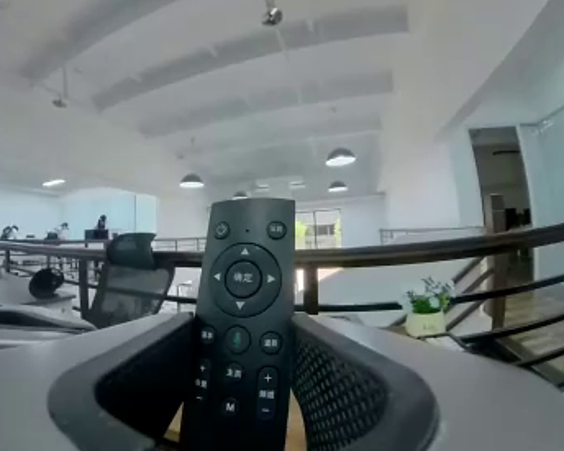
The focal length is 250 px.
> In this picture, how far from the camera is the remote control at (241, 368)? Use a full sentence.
The remote control at (241, 368) appears at a camera distance of 0.10 m.
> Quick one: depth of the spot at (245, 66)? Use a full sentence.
As far as I can tell, the spot at (245, 66) is 3.28 m from the camera.
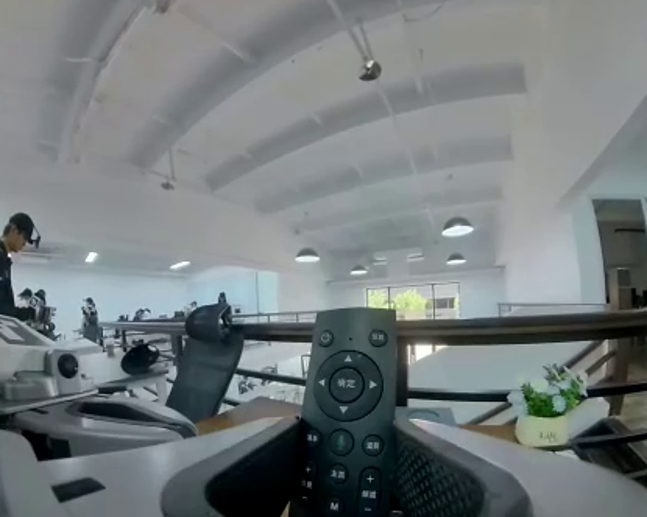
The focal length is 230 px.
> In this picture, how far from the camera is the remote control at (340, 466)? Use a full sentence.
The remote control at (340, 466) appears at a camera distance of 0.08 m.
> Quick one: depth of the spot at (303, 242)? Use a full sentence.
As far as I can tell, the spot at (303, 242) is 6.30 m from the camera.
